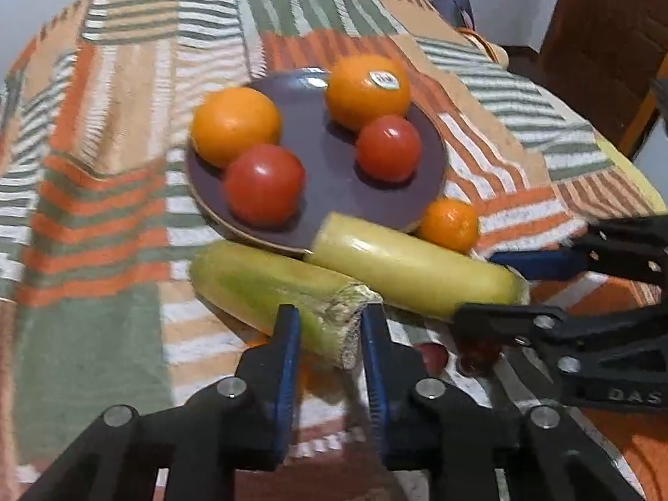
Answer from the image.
Question: How wide does the hand have to open to take the red fruit near 265,180?
A: 11 mm
B: 22 mm
C: 5 mm
D: 47 mm
Answer: D: 47 mm

Question: Could you tell me how far apart the patchwork blanket near 37,301 and the dark purple plate near 323,146 really are?
A: 124 mm
B: 237 mm
Answer: B: 237 mm

